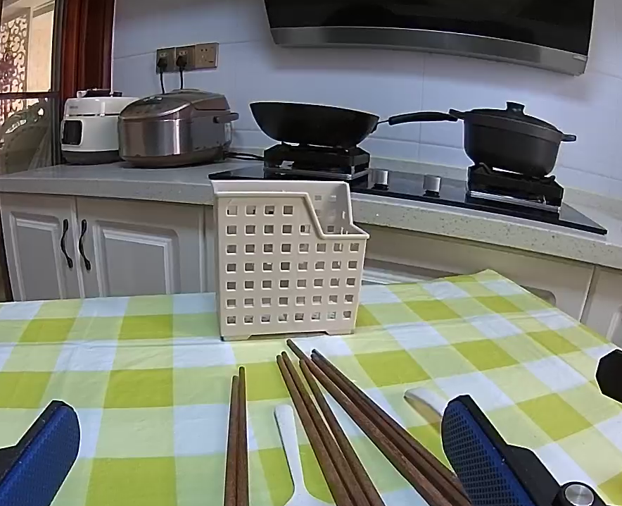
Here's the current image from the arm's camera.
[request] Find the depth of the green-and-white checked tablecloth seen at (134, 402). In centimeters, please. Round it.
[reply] 30 centimeters
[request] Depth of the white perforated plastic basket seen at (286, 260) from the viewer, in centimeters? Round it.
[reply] 40 centimeters
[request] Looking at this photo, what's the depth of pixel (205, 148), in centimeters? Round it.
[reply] 115 centimeters
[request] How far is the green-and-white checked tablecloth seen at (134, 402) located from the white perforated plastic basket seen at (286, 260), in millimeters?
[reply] 186 millimeters
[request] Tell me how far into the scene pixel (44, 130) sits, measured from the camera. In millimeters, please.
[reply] 1387 millimeters
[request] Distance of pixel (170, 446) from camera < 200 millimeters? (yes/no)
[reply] No
